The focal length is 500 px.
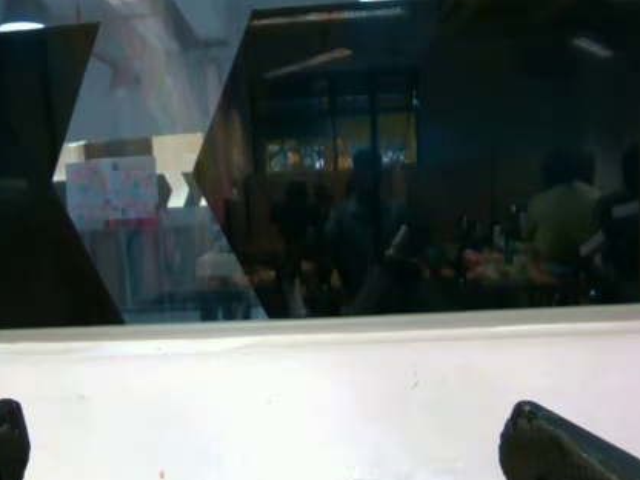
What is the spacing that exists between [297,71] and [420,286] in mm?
340

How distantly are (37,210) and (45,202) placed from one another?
0.016 metres

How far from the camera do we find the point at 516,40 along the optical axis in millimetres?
684

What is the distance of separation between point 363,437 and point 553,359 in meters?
0.270

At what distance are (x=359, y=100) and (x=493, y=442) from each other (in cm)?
49.5

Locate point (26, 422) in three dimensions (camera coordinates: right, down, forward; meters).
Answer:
(-0.419, 0.261, 0.661)

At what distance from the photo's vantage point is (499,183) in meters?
0.705

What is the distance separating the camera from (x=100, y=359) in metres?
0.658

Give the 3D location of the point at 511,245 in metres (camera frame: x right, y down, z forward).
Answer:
(0.257, 0.008, 0.715)

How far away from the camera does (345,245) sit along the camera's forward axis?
2.318 ft

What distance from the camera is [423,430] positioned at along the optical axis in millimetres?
692

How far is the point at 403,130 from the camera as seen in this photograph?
2.272 feet

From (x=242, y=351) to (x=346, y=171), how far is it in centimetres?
28.4

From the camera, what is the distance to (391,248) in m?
0.709

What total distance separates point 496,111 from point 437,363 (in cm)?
34.3

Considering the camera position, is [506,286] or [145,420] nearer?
[145,420]

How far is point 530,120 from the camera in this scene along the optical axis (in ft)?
2.287

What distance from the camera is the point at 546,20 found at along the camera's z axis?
68.2 cm

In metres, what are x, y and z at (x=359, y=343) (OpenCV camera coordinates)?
(0.050, 0.139, 0.675)
